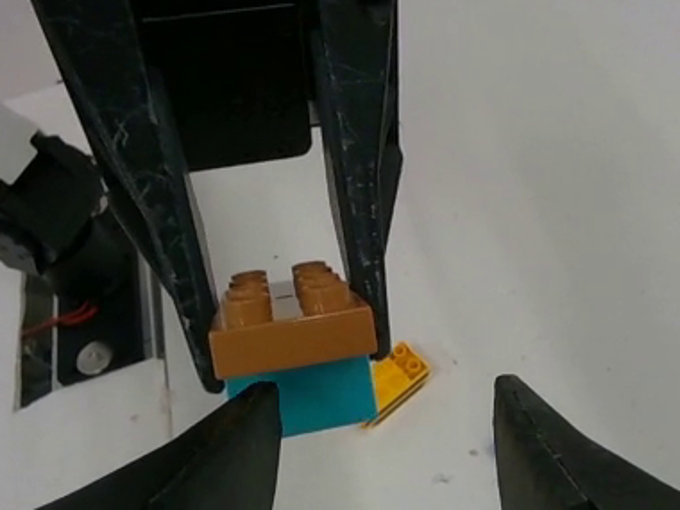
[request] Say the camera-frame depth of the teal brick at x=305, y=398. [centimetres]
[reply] Close to 14.7 cm.
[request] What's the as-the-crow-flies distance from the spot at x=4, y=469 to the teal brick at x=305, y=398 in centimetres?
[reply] Around 48.9 cm.
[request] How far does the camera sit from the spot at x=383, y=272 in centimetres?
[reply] 16.5 cm from the camera.
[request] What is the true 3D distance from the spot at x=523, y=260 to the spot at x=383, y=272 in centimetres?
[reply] Around 39.7 cm, point to point.
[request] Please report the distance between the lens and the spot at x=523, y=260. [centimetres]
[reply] I'd say 53.9 cm.
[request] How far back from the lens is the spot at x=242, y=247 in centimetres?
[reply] Estimated at 62.0 cm.
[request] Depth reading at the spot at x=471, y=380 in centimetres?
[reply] Around 49.1 cm.
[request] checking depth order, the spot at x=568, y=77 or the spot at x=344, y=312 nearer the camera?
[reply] The spot at x=344, y=312 is closest.
